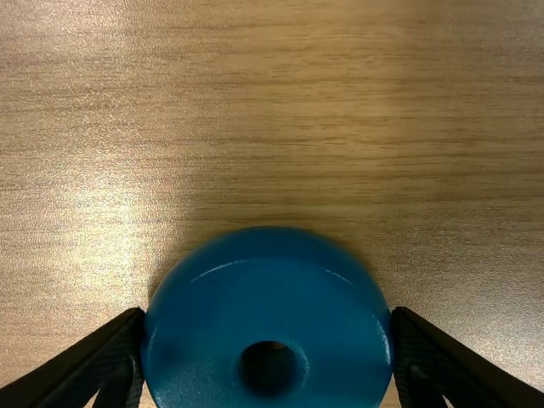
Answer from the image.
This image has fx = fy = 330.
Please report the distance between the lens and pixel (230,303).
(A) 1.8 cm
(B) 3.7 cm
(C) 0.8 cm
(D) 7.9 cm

(D) 7.9 cm

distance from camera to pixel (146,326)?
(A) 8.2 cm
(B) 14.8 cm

(A) 8.2 cm

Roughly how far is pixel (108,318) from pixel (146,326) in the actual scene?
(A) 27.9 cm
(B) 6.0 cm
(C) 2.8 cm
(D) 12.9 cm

(C) 2.8 cm

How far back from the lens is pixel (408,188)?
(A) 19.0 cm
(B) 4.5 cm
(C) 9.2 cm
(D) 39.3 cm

(C) 9.2 cm

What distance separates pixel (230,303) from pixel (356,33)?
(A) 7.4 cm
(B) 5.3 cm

(A) 7.4 cm

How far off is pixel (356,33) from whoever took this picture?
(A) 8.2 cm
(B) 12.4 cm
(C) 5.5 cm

(A) 8.2 cm

